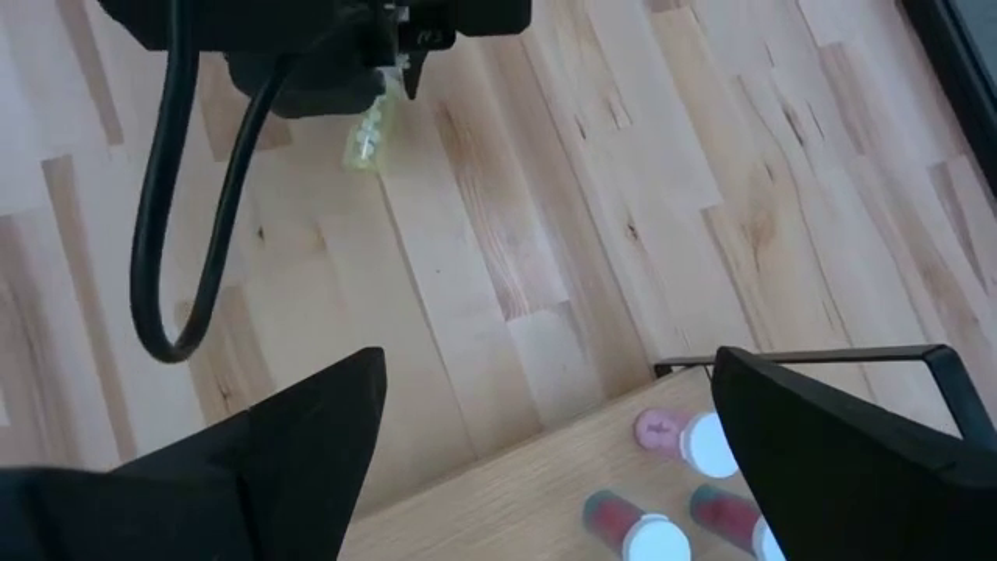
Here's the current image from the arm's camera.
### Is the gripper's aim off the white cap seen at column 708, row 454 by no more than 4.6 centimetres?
no

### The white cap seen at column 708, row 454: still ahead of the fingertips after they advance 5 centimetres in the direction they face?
yes

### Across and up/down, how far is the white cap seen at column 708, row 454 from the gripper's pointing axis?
right by 7.3 centimetres, down by 8.5 centimetres

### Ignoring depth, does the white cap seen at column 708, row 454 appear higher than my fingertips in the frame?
no

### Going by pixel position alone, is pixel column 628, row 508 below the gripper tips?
yes

